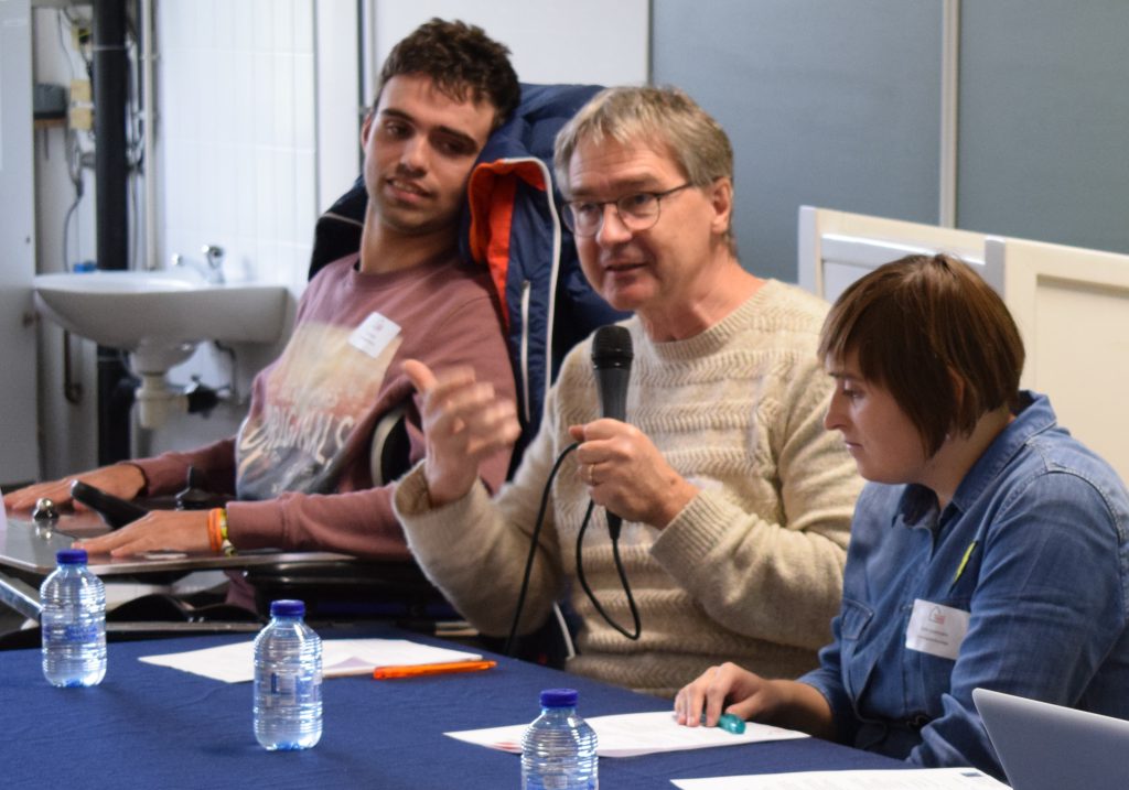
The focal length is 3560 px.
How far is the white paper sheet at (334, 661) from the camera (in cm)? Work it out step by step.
Endpoints: (150, 665), (457, 650)
Real size ≈ 31.5 cm
Size in the image = sqrt((457 - 150)^2 + (665 - 650)^2) = 307 px
Distance from the camera = focal length * real size / size in the image = 3560 * 31.5 / 307 = 365.3 cm
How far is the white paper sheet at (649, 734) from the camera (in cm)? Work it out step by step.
Endpoints: (477, 745), (785, 729)
Real size ≈ 28.4 cm
Size in the image = sqrt((785 - 477)^2 + (745 - 729)^2) = 308 px
Distance from the camera = focal length * real size / size in the image = 3560 * 28.4 / 308 = 328.3 cm
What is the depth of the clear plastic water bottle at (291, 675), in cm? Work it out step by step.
Endpoints: (287, 600), (287, 751)
Real size ≈ 13.9 cm
Size in the image = 751 - 600 = 151 px
Distance from the camera = focal length * real size / size in the image = 3560 * 13.9 / 151 = 327.7 cm
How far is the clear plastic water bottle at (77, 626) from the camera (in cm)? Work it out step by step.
Endpoints: (70, 549), (75, 687)
Real size ≈ 13.8 cm
Size in the image = sqrt((75 - 70)^2 + (687 - 549)^2) = 138 px
Distance from the camera = focal length * real size / size in the image = 3560 * 13.8 / 138 = 356.0 cm
